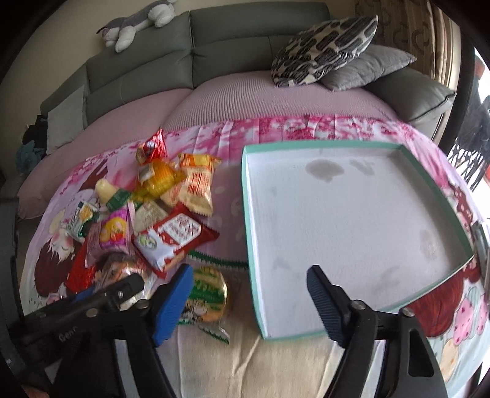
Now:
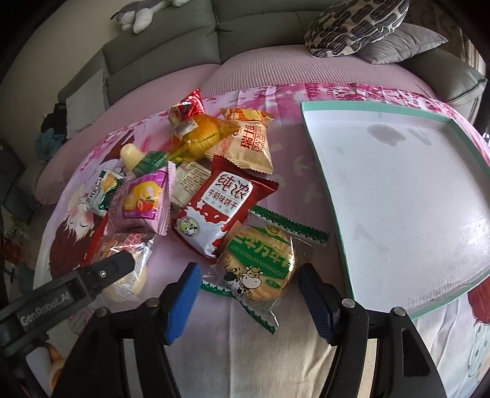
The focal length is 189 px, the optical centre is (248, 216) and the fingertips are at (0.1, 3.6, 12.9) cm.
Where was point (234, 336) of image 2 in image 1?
[181, 341]
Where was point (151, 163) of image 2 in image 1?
[120, 202]
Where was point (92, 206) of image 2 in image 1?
[72, 233]
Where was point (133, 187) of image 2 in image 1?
[105, 223]
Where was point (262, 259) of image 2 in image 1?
[203, 293]
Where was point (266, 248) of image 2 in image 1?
[204, 284]
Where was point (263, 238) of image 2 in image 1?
[200, 277]
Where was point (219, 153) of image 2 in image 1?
[170, 198]
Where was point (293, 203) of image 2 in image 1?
[226, 241]
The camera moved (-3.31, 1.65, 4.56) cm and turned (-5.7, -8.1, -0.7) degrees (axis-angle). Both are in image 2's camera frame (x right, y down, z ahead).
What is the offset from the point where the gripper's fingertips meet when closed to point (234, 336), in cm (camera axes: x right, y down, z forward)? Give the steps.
Same point in image 1: (181, 341)
Lens distortion: too large to triangulate
Estimated depth ~ 11.2 cm
Right of the camera ~ -1.0 cm
Down from the camera ~ 8.4 cm
From the fingertips = (right, down, depth) - fingertips = (-1.0, 8.4, 11.2) - (0.1, 3.6, 12.9) = (-1.1, 4.8, -1.7) cm
Is that point where the fingertips would close? no
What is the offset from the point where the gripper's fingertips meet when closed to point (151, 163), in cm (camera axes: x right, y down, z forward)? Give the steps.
Same point in image 1: (120, 202)
Lens distortion: too large to triangulate
Estimated depth ~ 18.9 cm
Right of the camera ~ -11.0 cm
Down from the camera ~ -6.0 cm
From the fingertips = (right, down, depth) - fingertips = (-11.0, -6.0, 18.9) - (0.1, 3.6, 12.9) = (-11.1, -9.6, 6.0) cm
Is that point where the fingertips would close? no
